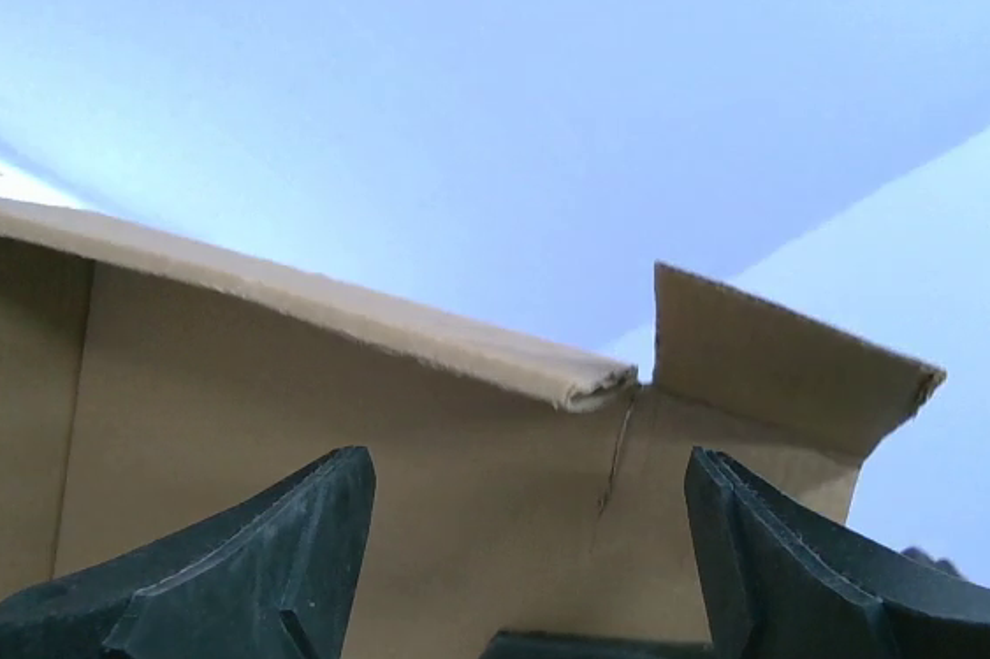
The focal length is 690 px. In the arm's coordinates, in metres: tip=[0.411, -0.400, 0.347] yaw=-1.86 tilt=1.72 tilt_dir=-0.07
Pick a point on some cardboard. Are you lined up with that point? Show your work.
Cardboard: pixel (173, 371)
Where the gripper would land if lowered straight down: (528, 466)
Gap right in the image ≈ -0.048 m
Gap up in the image ≈ 0.066 m
Image right, in the arm's axes = (cos(yaw), sin(yaw)) = (cos(-1.86), sin(-1.86)) = (-0.285, -0.958)
Image up, in the arm's axes = (-sin(yaw), cos(yaw)) = (0.958, -0.285)
Move = gap right * image right + gap up * image up = -0.048 * (-0.285, -0.958) + 0.066 * (0.958, -0.285) = (0.077, 0.027) m
New position = tip + move = (0.411, -0.400) + (0.077, 0.027) = (0.488, -0.373) m
Distance to move = sqrt(0.077^2 + 0.027^2) = 0.082 m
Lined up (within 0.02 m)? 0.082 >= 0.02, so no
